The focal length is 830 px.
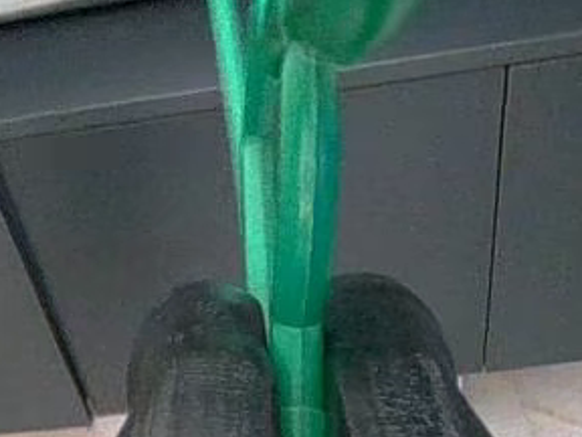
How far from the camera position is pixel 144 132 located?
0.58 metres

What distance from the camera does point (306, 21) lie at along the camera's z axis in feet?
0.22

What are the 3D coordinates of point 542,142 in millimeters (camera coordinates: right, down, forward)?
(183, -54, 616)

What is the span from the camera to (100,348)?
725mm

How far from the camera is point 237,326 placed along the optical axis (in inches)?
3.06

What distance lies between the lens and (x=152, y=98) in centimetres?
55.7

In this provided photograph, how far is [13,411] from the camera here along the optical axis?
765 millimetres

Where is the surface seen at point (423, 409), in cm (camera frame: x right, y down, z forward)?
(1.1, 1.6, 6.8)

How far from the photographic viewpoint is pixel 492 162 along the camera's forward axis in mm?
625

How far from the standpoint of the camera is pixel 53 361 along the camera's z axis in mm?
726

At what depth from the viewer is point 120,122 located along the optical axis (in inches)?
22.60

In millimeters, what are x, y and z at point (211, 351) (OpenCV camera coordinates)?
(-7, 12, 73)

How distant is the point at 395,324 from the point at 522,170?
577 millimetres
